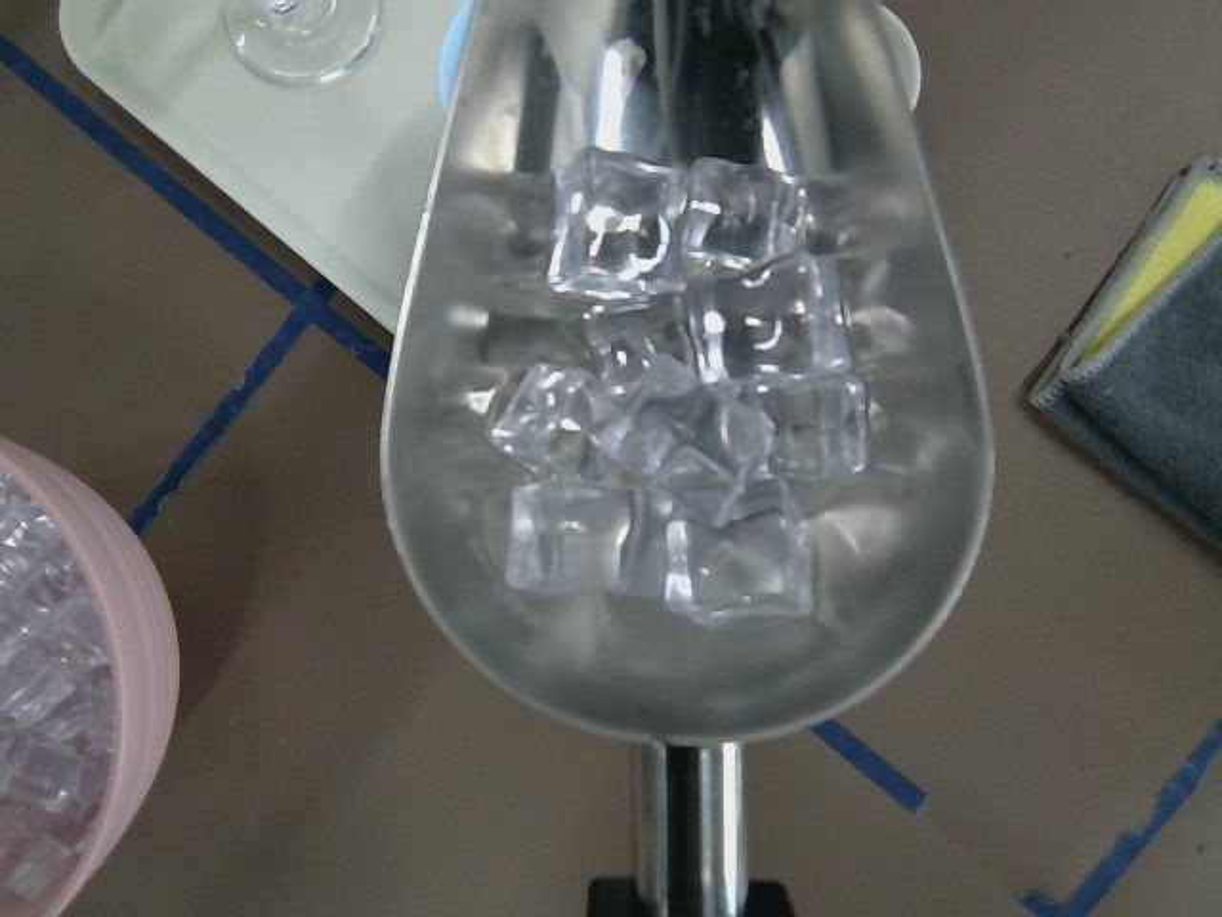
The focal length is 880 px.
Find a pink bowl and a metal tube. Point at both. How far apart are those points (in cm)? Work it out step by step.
Pink bowl: at (121, 574), depth ≈ 29.6 cm
Metal tube: at (690, 788), depth ≈ 12.1 cm
Offset in the image plane ≈ 17.6 cm
Depth offset = 29.6 − 12.1 = 17.5 cm
Total distance = √(offset in the image plane² + depth offset²) = √(17.6² + 17.5²) = 24.8 cm
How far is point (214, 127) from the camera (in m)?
0.372
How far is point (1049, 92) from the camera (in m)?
0.352
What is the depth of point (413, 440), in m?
0.159
